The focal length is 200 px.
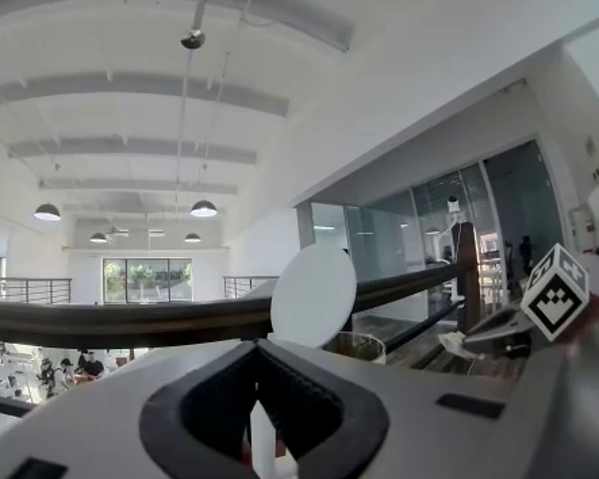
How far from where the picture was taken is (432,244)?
3.591 meters

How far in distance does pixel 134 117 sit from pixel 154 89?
0.910m

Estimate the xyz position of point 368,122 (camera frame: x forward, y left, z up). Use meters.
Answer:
(2.029, -0.775, 1.226)

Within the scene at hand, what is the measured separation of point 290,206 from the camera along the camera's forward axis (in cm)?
368.7

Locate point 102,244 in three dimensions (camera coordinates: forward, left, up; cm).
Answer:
(438.2, 590.5, -16.5)

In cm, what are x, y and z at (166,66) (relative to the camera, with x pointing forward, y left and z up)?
(196.1, 172.9, 250.3)

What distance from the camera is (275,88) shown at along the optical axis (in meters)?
2.889

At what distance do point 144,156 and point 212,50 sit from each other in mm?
2679

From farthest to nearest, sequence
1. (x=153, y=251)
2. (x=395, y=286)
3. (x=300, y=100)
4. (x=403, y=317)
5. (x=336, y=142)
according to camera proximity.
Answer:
(x=153, y=251) → (x=403, y=317) → (x=300, y=100) → (x=336, y=142) → (x=395, y=286)

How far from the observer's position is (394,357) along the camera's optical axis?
2354 millimetres

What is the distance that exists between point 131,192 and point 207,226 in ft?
8.699

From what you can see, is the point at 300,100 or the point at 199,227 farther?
the point at 199,227

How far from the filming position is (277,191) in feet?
12.712

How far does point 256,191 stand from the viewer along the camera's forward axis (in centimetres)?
478.6

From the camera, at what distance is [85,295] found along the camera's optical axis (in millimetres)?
3821

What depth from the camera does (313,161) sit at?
9.467ft

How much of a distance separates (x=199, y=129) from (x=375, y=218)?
13.822 ft

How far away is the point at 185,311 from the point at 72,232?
7.458 m

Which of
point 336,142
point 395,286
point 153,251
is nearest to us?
point 395,286

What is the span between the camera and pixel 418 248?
386.2 cm

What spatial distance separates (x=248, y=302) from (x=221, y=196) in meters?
6.174

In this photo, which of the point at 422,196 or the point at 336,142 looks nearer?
the point at 336,142

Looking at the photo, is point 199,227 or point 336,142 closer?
point 336,142
